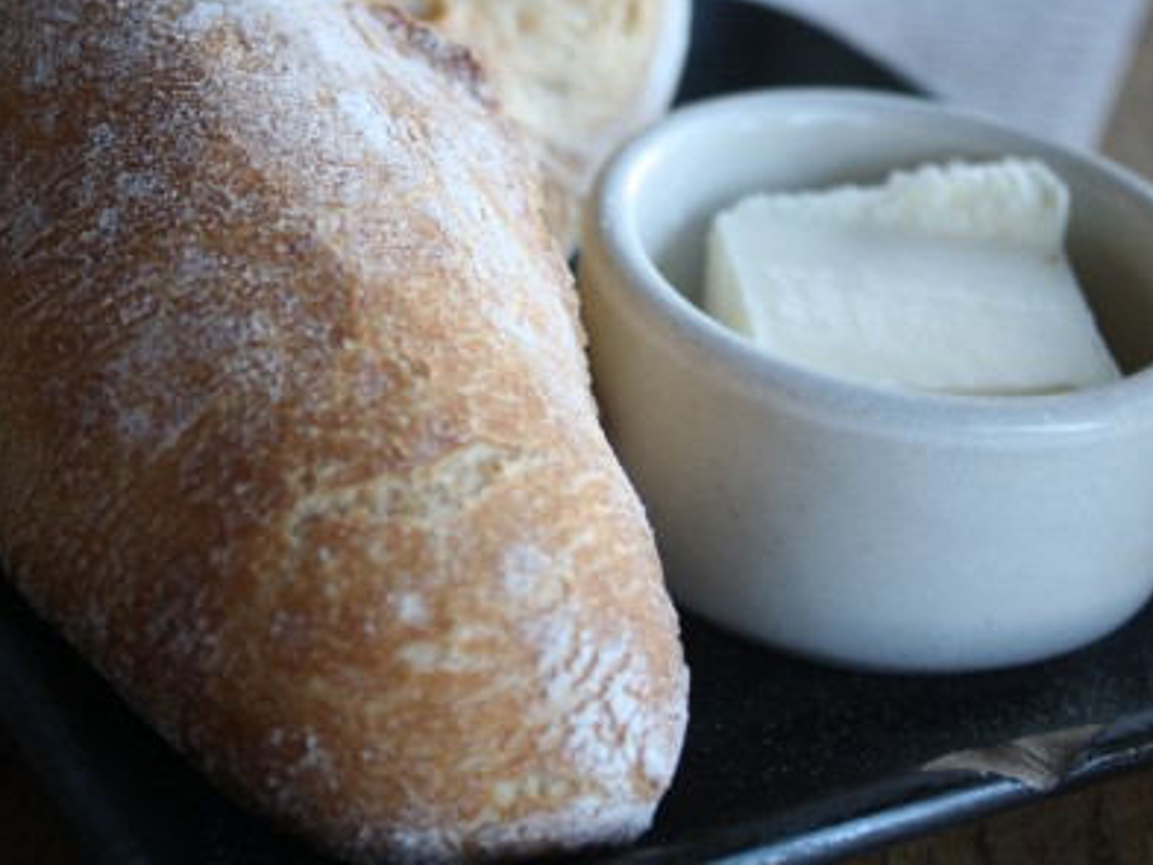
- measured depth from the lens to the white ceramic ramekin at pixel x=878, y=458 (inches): 11.2
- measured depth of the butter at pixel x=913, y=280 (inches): 12.4
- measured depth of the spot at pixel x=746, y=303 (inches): 12.1
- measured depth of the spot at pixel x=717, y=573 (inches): 11.7
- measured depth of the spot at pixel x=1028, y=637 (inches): 11.6
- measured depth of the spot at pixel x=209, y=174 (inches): 10.9
